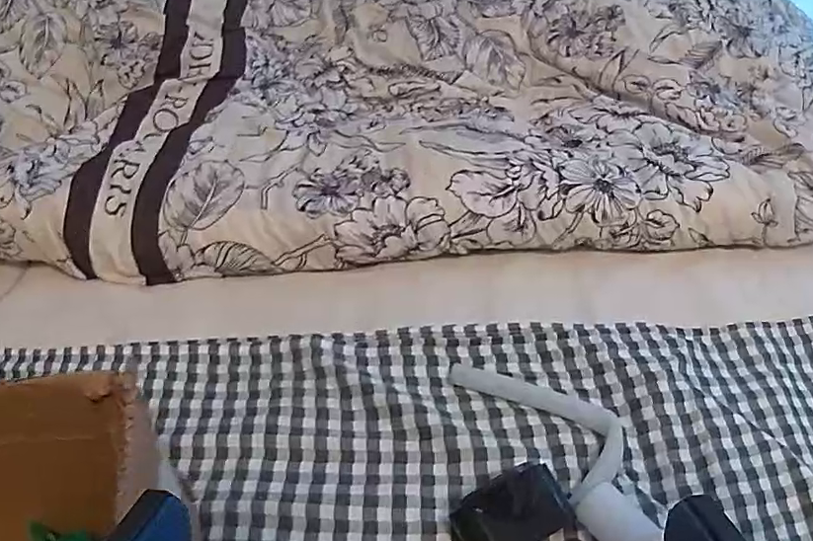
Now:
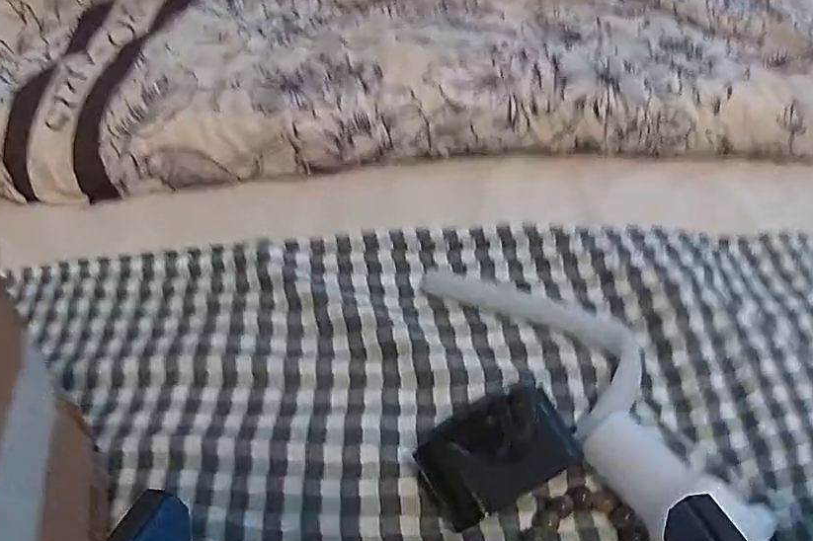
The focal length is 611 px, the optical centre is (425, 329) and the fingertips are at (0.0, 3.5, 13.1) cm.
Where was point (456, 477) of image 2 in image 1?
[480, 531]
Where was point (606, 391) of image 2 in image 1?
[595, 464]
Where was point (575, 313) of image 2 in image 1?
[572, 400]
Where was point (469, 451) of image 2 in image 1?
[489, 513]
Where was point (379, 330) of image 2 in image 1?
[416, 415]
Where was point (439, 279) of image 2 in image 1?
[462, 372]
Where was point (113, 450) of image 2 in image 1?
[202, 511]
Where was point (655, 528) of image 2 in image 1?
out of view
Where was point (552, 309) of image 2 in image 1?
[554, 398]
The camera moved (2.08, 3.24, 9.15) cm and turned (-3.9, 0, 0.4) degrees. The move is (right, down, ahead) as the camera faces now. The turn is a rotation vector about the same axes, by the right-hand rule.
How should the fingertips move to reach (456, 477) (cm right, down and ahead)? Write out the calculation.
Same point in image 1: (480, 531)
Lens distortion: too large to triangulate
Depth by eye: about 26.0 cm
Right of the camera = (x - centre x) * depth / focal length = (456 - 425) * 26.0 / 611 = 1.3 cm
Down from the camera = (y - centre y) * depth / focal length = (477 - 329) * 26.0 / 611 = 6.3 cm
Offset = (right, down, depth) - fingertips = (1.3, 6.3, 26.0) - (0.0, 3.5, 13.1) = (1.3, 2.8, 12.9) cm
Is that point where the fingertips would close? no
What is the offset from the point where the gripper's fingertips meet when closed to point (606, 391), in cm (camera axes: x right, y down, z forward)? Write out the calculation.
Same point in image 1: (595, 464)
Lens distortion: too large to triangulate
Depth by eye: about 31.6 cm
Right of the camera: about 9.7 cm
Down from the camera: about 3.3 cm
Offset = (right, down, depth) - fingertips = (9.7, 3.3, 31.6) - (0.0, 3.5, 13.1) = (9.7, -0.2, 18.5) cm
Is that point where the fingertips would close? no
